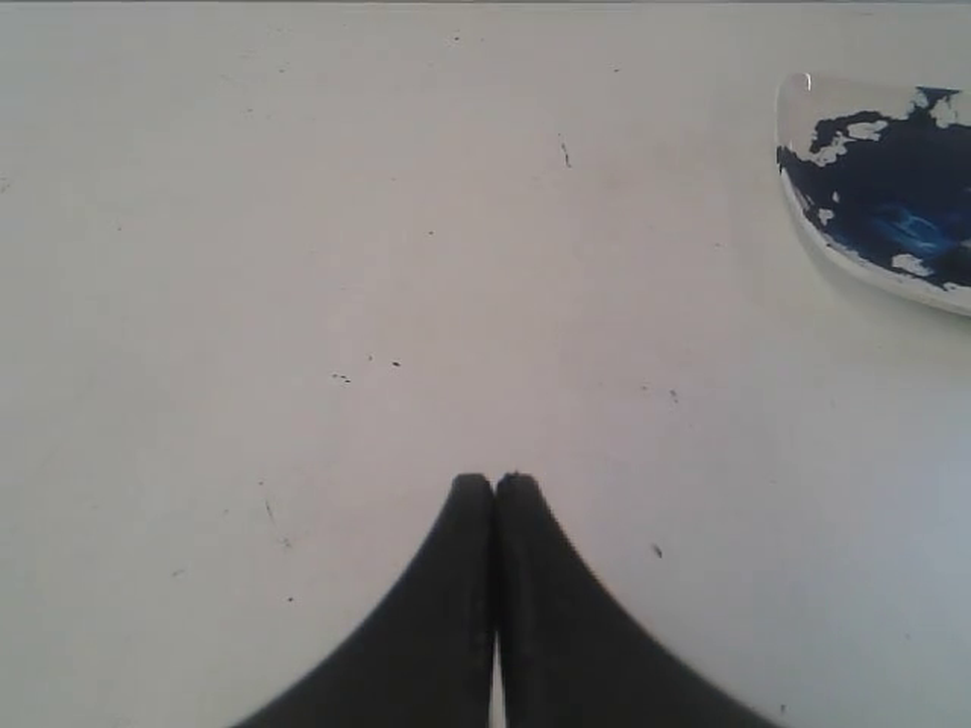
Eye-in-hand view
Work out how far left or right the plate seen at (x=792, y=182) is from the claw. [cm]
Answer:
Close to 17.6 centimetres to the right.
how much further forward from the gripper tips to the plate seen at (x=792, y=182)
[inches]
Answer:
Estimated 13.1 inches.
